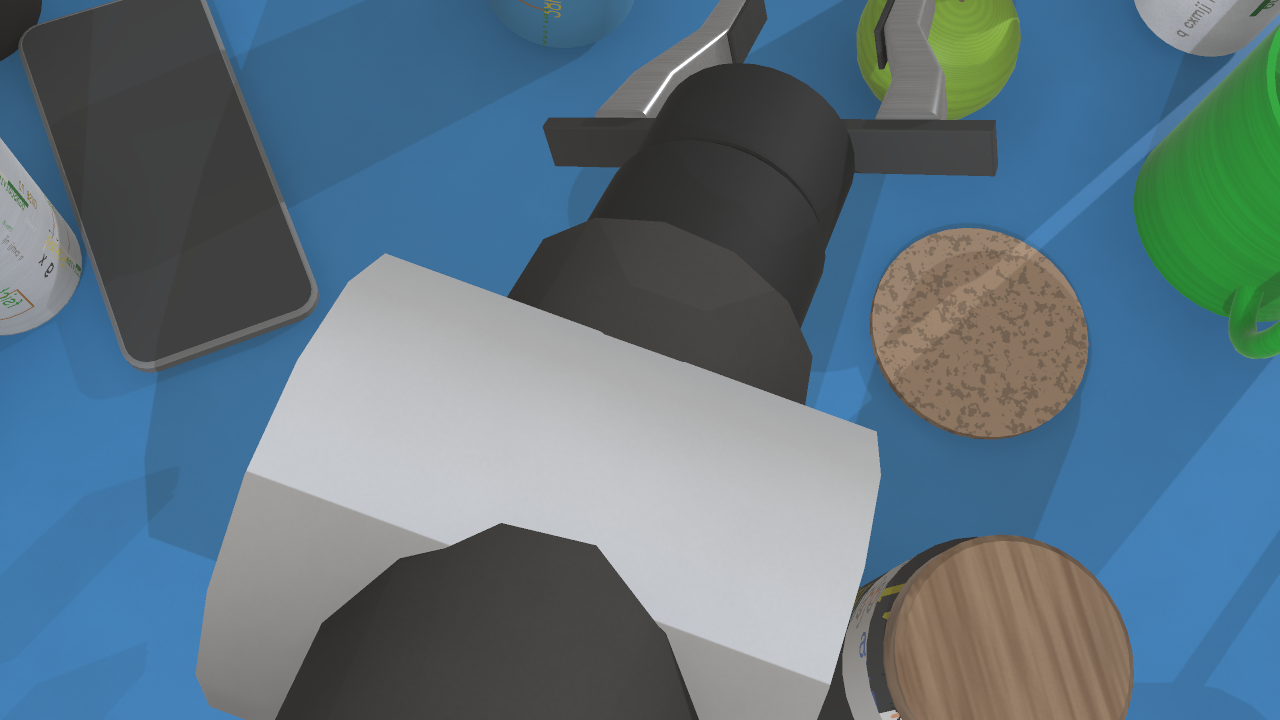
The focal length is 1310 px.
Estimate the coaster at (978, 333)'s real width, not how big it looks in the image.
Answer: 86 mm
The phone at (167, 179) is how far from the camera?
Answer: 500 mm
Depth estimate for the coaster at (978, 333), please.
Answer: 517 mm
